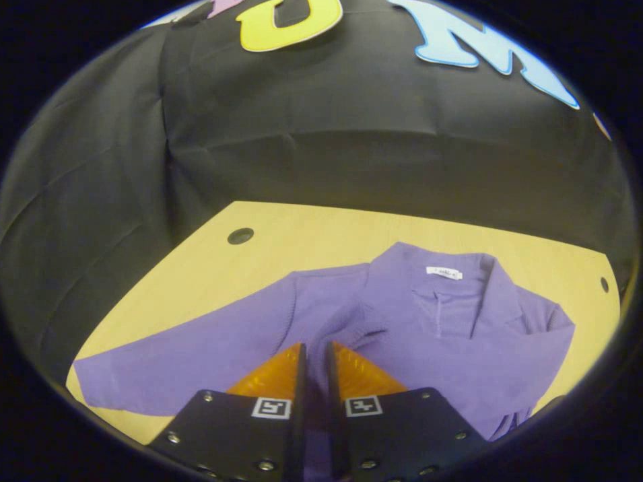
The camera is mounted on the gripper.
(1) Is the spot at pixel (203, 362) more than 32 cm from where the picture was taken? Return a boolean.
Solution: False
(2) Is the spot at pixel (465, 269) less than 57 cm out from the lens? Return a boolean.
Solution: True
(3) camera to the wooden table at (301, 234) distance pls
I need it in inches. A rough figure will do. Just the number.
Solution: 14
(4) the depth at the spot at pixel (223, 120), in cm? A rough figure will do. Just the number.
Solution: 41
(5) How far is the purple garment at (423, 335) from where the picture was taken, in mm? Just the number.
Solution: 188
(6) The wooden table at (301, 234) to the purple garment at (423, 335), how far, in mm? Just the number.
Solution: 258
